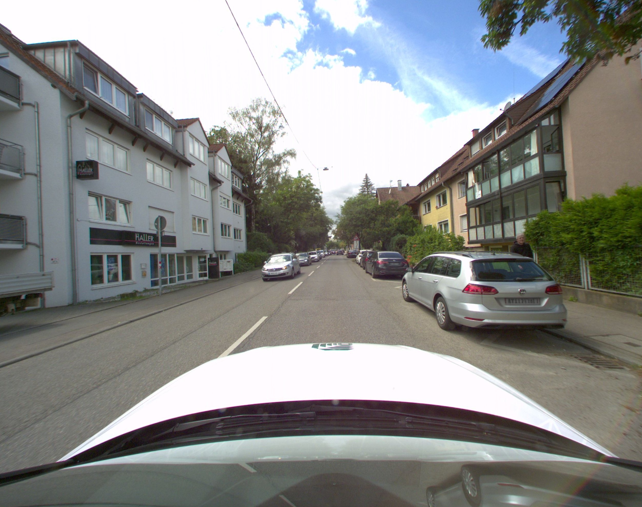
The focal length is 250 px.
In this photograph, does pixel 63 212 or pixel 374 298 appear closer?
pixel 374 298

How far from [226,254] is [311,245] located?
56.2 m

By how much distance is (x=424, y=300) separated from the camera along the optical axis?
18.6 ft

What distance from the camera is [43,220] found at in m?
9.82

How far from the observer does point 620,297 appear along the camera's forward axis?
4922mm

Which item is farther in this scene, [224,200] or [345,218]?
[345,218]

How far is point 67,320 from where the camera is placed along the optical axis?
6.85 meters

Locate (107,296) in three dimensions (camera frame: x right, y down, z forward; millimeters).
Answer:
(-9450, 1865, 11419)

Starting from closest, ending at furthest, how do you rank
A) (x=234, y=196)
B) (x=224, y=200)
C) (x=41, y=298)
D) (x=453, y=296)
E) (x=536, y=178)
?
(x=453, y=296), (x=41, y=298), (x=536, y=178), (x=224, y=200), (x=234, y=196)

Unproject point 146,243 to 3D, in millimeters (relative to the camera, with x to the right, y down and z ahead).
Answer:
(-9287, -542, 13610)

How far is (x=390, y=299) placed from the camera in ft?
24.6

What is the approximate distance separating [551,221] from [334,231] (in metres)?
58.5

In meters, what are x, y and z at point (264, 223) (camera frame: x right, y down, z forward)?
(-7.39, -3.84, 32.66)

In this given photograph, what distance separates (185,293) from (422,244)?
15.0 meters

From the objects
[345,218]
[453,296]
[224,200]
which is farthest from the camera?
[345,218]

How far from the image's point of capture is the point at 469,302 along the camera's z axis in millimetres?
3967

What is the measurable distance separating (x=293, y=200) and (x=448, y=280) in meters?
37.3

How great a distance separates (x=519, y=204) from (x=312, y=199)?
27.5m

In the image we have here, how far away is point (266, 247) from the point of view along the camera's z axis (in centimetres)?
3035

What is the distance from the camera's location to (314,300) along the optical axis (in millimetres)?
7592

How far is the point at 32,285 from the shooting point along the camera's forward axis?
6.27 metres

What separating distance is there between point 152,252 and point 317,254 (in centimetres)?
2179

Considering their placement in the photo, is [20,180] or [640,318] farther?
[20,180]
